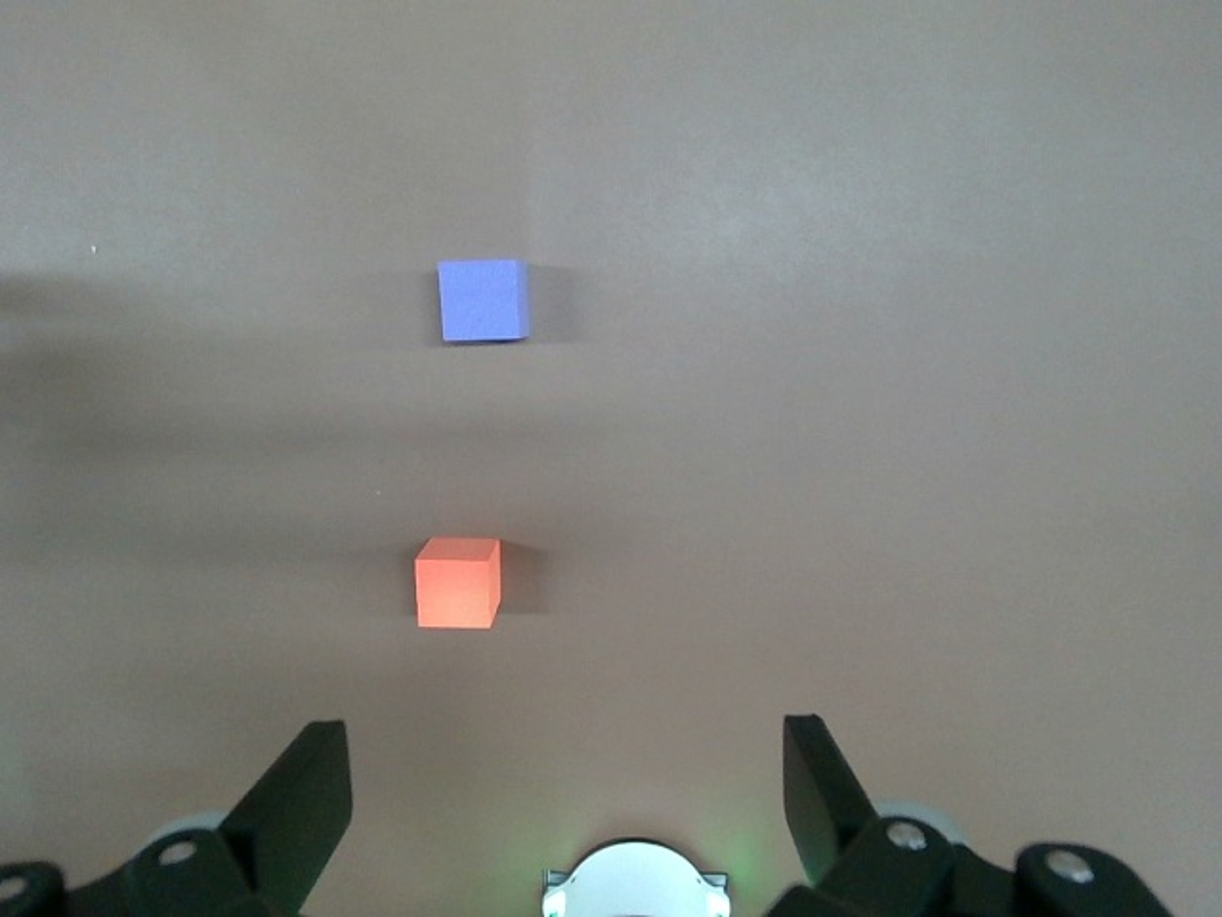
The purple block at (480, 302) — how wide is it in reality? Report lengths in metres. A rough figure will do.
0.07m
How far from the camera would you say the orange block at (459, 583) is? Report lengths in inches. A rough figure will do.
24in
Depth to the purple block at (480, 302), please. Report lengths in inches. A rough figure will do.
22in
